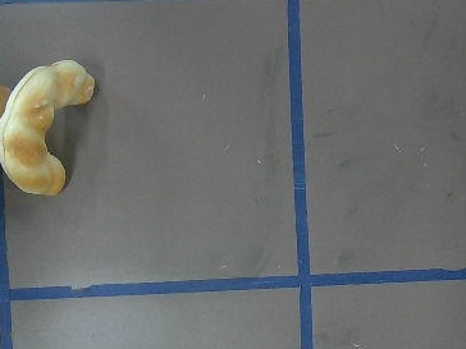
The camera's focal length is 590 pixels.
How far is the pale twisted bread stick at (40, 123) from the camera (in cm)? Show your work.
Real span ≈ 9.9 cm
Endpoints: (20, 187), (60, 62)
Span in the image = √((60 − 20)² + (187 − 62)²) = 131 px
Distance = focal length × real span / span in the image = 590 × 9.9 / 131 = 44.6 cm
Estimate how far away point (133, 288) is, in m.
0.487
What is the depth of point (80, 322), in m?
0.486
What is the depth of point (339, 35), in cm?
48.4
